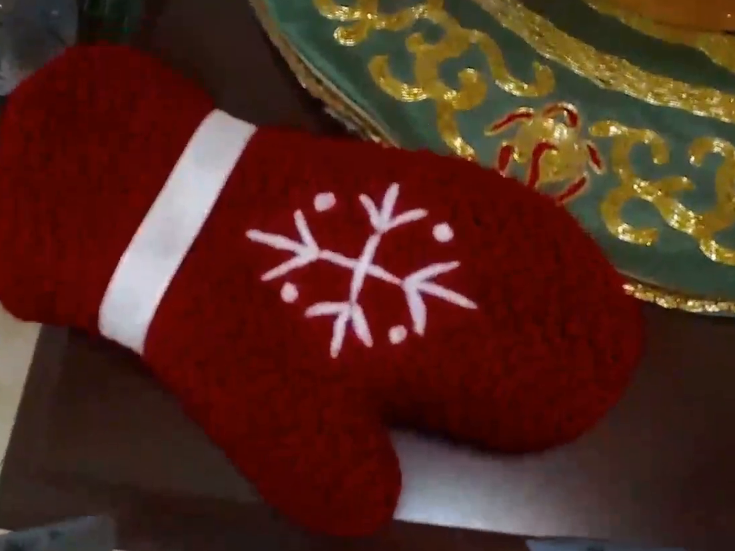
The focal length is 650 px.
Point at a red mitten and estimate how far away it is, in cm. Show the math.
Location: (316, 288)
Edges: (240, 470), (351, 141)
Size in the image = √((351 − 240)² + (470 − 141)²) = 347 px
Physical size ≈ 6.5 cm
Distance = focal length × physical size / size in the image = 650 × 6.5 / 347 = 12.2 cm
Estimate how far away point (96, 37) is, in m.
0.306
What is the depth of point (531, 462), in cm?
12.3
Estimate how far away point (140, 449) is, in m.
0.129
